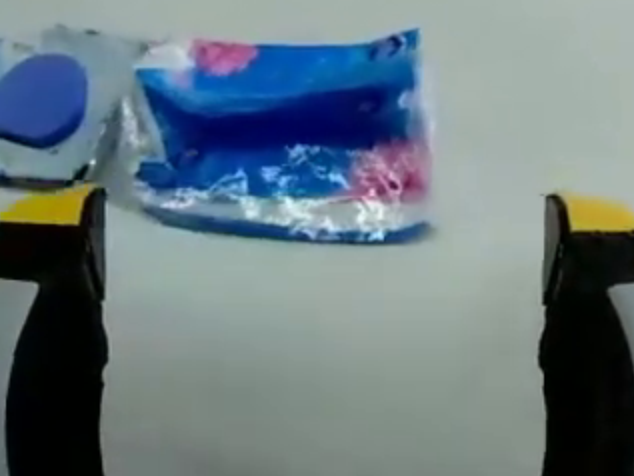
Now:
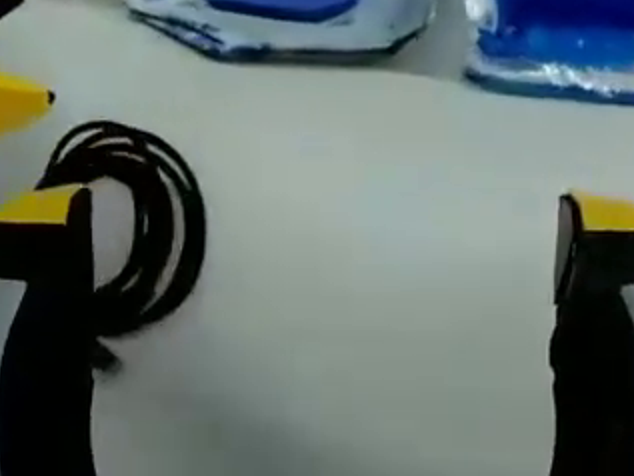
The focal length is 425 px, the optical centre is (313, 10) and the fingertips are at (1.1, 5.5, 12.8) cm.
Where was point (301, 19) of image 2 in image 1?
[33, 145]
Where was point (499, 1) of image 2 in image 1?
[166, 128]
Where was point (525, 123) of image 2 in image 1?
[194, 257]
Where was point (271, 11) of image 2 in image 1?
[15, 137]
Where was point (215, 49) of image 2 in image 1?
out of view
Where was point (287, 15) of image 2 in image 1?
[25, 141]
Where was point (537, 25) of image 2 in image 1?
[217, 149]
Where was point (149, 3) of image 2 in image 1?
out of view
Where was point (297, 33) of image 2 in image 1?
[29, 159]
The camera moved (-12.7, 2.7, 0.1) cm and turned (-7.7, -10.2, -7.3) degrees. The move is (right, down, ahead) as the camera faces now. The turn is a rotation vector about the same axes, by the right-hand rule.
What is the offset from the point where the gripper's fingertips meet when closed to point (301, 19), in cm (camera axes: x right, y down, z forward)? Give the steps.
In image 1: (33, 145)
Lens distortion: too large to triangulate
Depth by eye ≈ 23.8 cm
Right of the camera = (x - centre x) · depth / focal length = (301 - 313) · 23.8 / 425 = -0.7 cm
Down from the camera = (y - centre y) · depth / focal length = (19 - 10) · 23.8 / 425 = 0.5 cm
Offset = (right, down, depth) - fingertips = (-0.7, 0.5, 23.8) - (1.1, 5.5, 12.8) = (-1.8, -5.0, 11.0) cm
Between the fingers? no
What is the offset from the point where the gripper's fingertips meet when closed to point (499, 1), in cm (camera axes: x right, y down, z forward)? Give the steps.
In image 1: (166, 128)
Lens distortion: too large to triangulate
Depth by eye ≈ 19.1 cm
Right of the camera ≈ 8.9 cm
Down from the camera ≈ -0.5 cm
Offset = (right, down, depth) - fingertips = (8.9, -0.5, 19.1) - (1.1, 5.5, 12.8) = (7.8, -6.0, 6.3) cm
Between the fingers? no
